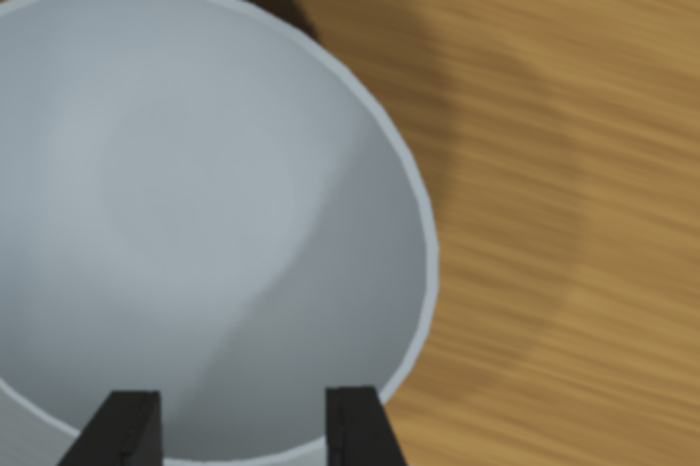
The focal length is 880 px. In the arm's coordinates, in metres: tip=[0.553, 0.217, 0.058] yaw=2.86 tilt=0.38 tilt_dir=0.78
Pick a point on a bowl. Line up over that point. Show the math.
Bowl: pixel (166, 216)
Spot straight below the gripper: (347, 138)
Error right in the image ≈ -0.063 m
Error up in the image ≈ -0.037 m
Image right, in the arm's axes = (cos(yaw), sin(yaw)) = (cos(2.86), sin(2.86)) = (-0.961, 0.278)
Image up, in the arm's axes = (-sin(yaw), cos(yaw)) = (-0.278, -0.961)
Move = error right × image right + error up × image up = -0.063 × (-0.961, 0.278) + (-0.037) × (-0.278, -0.961) = (0.071, 0.018) m
New position = tip + move = (0.553, 0.217) + (0.071, 0.018) = (0.624, 0.235) m
Length of the move = √(0.071² + 0.018²) = 0.073 m
Lined up already (within 0.02 m)? 0.073 ≥ 0.02, so no
